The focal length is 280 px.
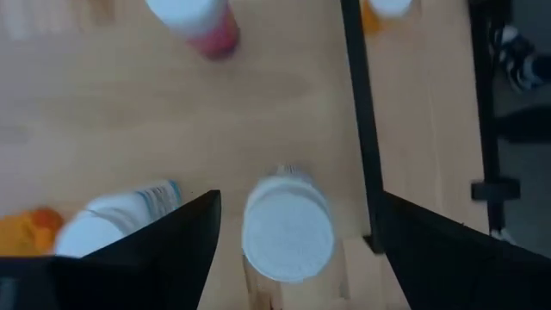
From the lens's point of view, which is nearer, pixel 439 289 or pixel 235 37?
pixel 439 289

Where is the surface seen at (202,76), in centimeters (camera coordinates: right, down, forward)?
(-5.9, -6.4, 22.0)

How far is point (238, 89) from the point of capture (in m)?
0.220

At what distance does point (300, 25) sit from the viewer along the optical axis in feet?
0.709

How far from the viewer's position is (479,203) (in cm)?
37.2

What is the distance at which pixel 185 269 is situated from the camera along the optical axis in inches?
2.84

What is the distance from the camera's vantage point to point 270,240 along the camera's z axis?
0.438ft

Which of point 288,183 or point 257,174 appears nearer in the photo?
point 288,183

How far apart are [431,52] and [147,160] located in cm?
36.2

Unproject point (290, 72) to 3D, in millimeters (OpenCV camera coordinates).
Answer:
(10, -66, 219)

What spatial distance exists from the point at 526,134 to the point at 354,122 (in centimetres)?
30.6

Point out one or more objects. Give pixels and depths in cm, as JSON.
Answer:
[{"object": "white-capped bottle", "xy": [287, 232], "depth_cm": 13.3}]

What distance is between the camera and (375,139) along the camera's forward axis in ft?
0.617

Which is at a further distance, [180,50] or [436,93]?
[436,93]

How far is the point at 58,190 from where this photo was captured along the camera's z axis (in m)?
0.228

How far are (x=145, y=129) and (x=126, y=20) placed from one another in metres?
0.087

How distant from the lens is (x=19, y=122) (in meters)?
0.225

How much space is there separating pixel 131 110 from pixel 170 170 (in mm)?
57
